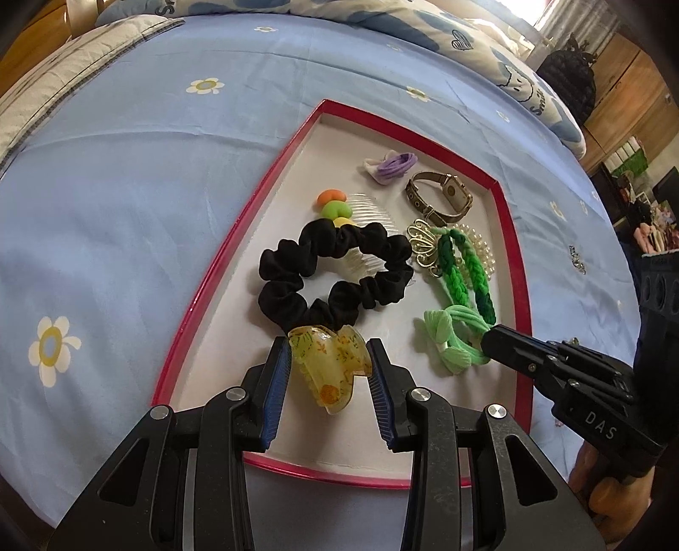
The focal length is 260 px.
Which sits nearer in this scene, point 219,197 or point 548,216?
point 219,197

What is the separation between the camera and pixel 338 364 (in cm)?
10.9

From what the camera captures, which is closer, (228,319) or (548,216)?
(228,319)

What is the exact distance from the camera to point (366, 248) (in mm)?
146

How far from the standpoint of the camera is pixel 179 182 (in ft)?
0.530

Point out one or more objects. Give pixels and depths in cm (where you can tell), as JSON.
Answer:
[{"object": "yellow translucent hair clip", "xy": [329, 369], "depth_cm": 10.8}, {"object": "black scrunchie", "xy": [331, 276]}, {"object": "blue flowered bedsheet", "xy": [127, 191], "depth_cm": 14.7}, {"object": "gold filigree clip", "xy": [420, 242], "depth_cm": 18.6}]

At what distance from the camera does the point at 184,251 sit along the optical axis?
0.142 meters

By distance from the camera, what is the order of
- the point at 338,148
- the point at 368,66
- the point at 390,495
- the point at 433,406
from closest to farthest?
1. the point at 433,406
2. the point at 390,495
3. the point at 338,148
4. the point at 368,66

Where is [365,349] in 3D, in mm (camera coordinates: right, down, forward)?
(17, 31, 113)

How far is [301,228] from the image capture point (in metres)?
0.170

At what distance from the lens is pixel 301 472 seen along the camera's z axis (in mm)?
86

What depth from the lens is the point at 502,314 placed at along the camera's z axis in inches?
7.17

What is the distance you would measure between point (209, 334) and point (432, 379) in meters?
0.133

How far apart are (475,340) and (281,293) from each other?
127 millimetres

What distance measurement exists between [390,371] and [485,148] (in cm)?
39.1

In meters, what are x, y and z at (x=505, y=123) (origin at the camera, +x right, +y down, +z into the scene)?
(0.420, -0.368, 0.429)

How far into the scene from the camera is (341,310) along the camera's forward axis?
0.130m

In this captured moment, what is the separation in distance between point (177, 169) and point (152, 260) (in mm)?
81
